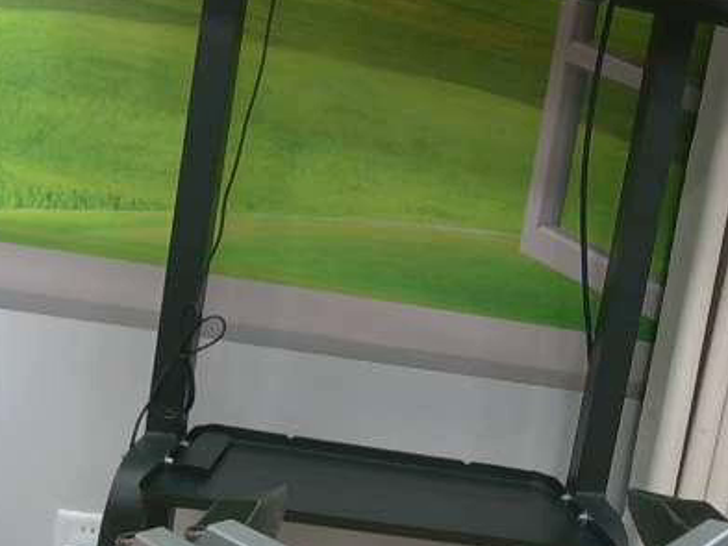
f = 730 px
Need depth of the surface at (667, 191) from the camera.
roughly 0.969 metres

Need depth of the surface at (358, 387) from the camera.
roughly 0.992 metres

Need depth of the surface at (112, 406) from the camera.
roughly 0.978 metres

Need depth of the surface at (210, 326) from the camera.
roughly 0.984 metres

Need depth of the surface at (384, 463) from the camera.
roughly 0.888 metres

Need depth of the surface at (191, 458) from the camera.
roughly 0.807 metres

